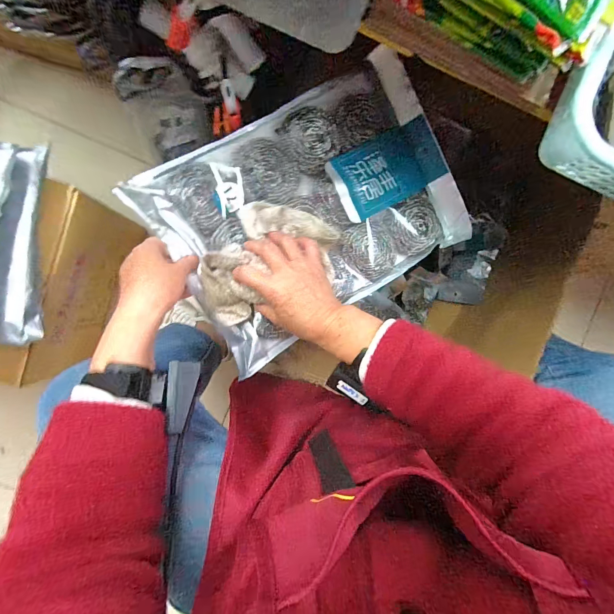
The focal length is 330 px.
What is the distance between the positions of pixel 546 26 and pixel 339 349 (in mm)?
307

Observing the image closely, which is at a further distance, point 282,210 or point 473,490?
point 282,210

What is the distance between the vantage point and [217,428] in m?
0.403

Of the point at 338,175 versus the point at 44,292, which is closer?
the point at 338,175

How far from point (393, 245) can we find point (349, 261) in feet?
0.229

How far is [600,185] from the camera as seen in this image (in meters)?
0.328

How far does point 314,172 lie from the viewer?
0.439 metres

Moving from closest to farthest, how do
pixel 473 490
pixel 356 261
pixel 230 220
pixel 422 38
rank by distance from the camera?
1. pixel 473 490
2. pixel 422 38
3. pixel 230 220
4. pixel 356 261

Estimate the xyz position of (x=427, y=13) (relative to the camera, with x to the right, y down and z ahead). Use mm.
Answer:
(103, -252, 283)

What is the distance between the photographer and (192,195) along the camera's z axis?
0.396 m

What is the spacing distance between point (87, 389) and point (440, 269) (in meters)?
0.729

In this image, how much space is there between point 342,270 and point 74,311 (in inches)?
18.45

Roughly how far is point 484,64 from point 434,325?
586 millimetres

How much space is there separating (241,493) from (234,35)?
54.9 centimetres

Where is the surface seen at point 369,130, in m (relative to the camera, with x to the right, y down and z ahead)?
(0.086, -0.242, 0.450)

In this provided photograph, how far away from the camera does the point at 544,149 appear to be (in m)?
0.322

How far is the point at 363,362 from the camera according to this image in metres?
0.327

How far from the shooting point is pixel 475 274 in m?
0.737

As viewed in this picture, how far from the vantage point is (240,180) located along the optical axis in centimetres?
41.3

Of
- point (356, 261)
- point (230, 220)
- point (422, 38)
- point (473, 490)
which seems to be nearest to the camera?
point (473, 490)

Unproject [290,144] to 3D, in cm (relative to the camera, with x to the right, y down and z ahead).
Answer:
(-2.2, -21.1, 42.6)

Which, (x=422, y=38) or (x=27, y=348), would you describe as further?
(x=27, y=348)

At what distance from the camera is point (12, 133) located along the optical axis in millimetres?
793
